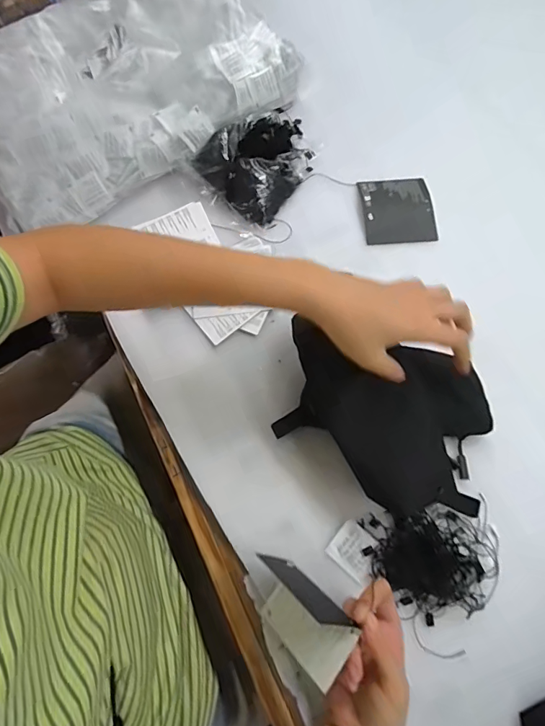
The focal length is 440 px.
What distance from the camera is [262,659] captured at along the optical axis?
0.413 meters

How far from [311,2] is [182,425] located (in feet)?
2.675

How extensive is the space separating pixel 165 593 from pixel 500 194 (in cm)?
83.4

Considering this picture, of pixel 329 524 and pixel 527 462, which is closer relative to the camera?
pixel 329 524

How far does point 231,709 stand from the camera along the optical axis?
0.487 metres

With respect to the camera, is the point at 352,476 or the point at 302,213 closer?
the point at 352,476

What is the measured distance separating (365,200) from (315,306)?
0.292 meters

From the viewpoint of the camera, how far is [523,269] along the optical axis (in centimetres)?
81.1

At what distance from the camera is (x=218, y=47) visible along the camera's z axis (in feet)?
1.751

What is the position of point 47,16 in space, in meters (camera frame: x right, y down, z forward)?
(-0.324, -0.500, 0.574)

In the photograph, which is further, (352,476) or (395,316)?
(352,476)

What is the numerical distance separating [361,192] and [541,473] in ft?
1.823

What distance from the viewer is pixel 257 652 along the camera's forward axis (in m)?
0.416

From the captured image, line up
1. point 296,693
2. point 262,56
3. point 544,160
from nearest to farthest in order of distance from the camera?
point 296,693 < point 262,56 < point 544,160

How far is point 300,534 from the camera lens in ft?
1.453

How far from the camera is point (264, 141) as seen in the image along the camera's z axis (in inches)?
20.65

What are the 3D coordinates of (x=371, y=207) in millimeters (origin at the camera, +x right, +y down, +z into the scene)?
(126, -202, 545)

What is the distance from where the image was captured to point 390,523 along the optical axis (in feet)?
1.441

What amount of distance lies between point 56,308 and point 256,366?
0.722 ft

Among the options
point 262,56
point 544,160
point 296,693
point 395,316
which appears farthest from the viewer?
point 544,160

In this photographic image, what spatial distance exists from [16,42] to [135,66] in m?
0.180

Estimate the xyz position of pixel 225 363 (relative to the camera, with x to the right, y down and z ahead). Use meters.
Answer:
(-0.053, -0.002, 0.484)

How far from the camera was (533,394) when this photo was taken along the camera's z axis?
31.31 inches
